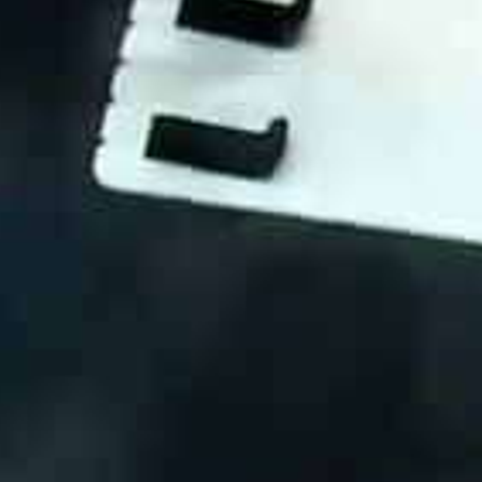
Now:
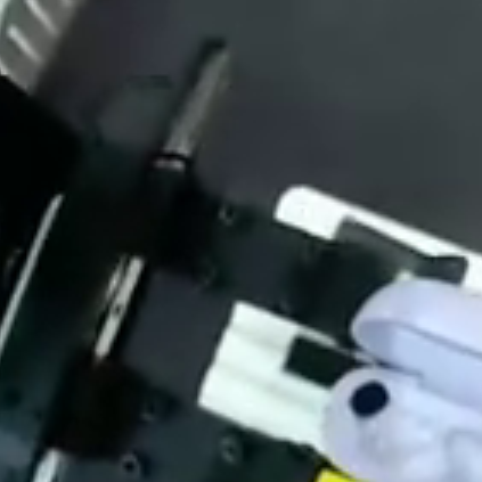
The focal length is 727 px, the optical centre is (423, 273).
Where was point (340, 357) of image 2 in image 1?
[235, 0]
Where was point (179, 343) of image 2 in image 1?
[87, 53]
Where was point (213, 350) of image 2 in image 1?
[120, 47]
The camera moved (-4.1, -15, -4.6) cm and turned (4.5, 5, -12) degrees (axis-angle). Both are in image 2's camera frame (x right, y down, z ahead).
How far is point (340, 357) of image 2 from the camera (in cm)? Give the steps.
Same point in image 1: (235, 0)
Lens distortion: too large to triangulate
Depth ≈ 32.3 cm
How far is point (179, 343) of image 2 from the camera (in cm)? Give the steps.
Same point in image 1: (87, 53)
Lens distortion: too large to triangulate
Depth ≈ 34.9 cm
